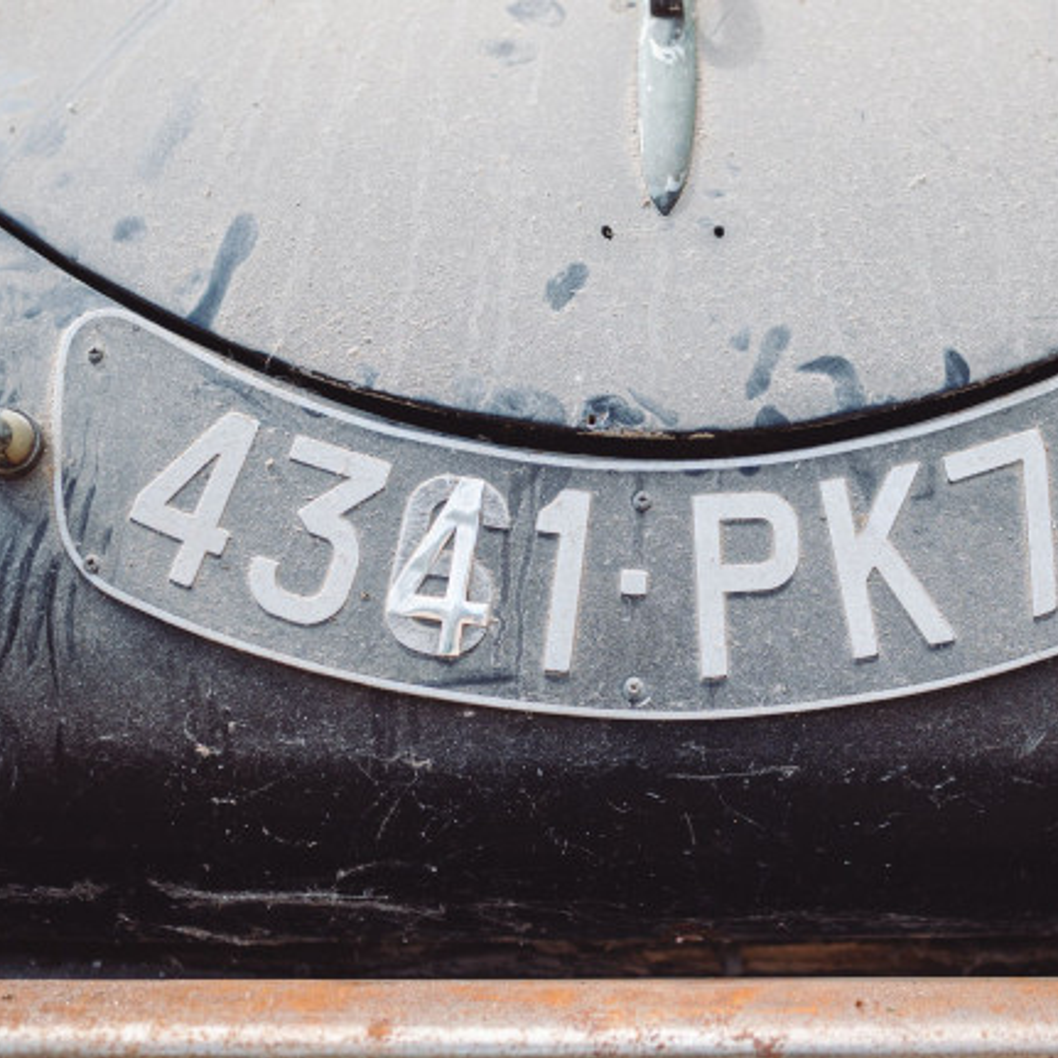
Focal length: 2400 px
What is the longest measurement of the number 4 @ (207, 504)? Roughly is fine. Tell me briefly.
The object referred to as the number 4 @ (207, 504) is roughly 3 in long.
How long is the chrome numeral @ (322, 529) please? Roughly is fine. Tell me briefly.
A ruler laid along the chrome numeral @ (322, 529) would read about 3 in.
